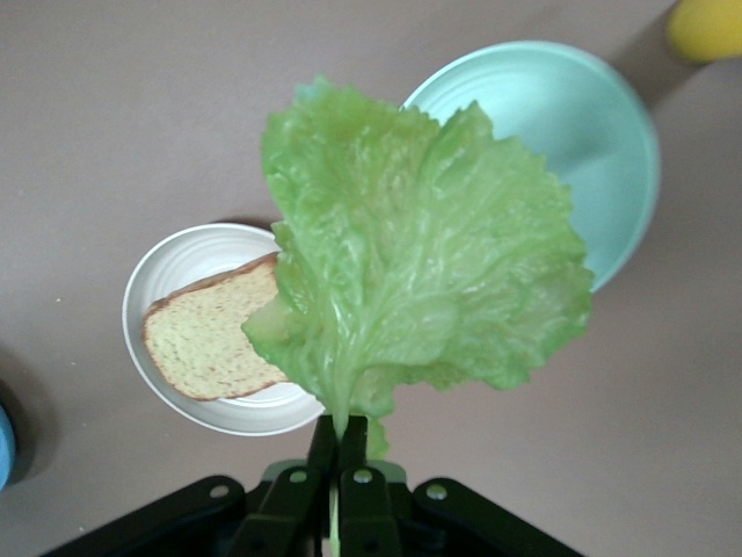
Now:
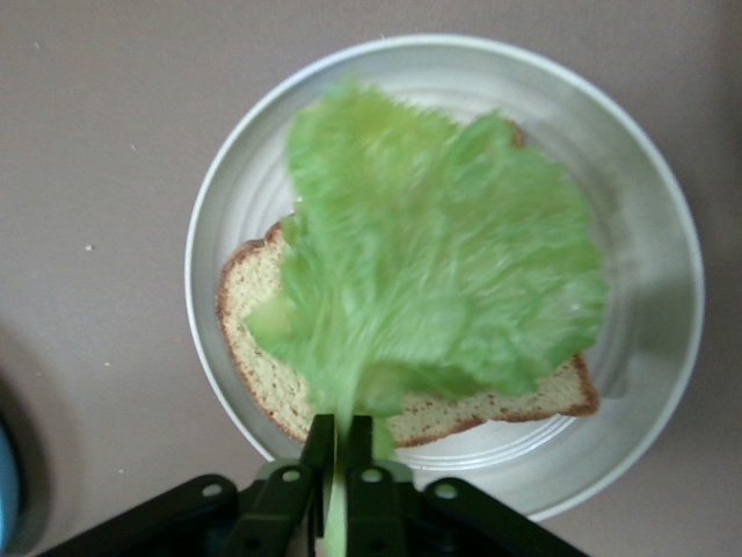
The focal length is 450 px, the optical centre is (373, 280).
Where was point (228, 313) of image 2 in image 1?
[145, 339]
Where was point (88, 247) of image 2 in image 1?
[56, 300]
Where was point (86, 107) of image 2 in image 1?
[51, 225]
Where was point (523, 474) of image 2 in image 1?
[297, 407]
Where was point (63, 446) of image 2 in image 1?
[42, 414]
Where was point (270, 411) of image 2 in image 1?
[171, 386]
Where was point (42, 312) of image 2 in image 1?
[25, 336]
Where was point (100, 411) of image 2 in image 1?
[67, 391]
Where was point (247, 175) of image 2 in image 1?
[150, 272]
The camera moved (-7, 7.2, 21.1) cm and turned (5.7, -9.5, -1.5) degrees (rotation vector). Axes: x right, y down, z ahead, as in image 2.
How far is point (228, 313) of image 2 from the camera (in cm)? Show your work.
Match in image 1: (145, 339)
Lens distortion: small
Corrected for the turn = (145, 339) rotated by (-5.7, 9.5, 1.5) degrees = (227, 375)
Parallax in y = 375 - 313 = 62 px
Pixels from centre = 375 - 280 = 95 px
Depth = (focal length * move down - pixels from centre * move ahead) / parallax = (450 * 7.2 - 95 * 21.1) / 62 = (3240 - 2004.5) / 62 = 1235.5 / 62 = 19.9 cm
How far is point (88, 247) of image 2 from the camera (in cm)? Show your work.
Match in image 1: (56, 300)
Lens distortion: small
Corrected for the turn = (56, 300) rotated by (-5.7, 9.5, 1.5) degrees = (154, 335)
Parallax in y = 335 - 247 = 88 px
Pixels from centre = 335 - 280 = 55 px
Depth = (focal length * move down - pixels from centre * move ahead) / parallax = (450 * 7.2 - 55 * 21.1) / 88 = (3240 - 1160.5) / 88 = 2079.5 / 88 = 23.6 cm
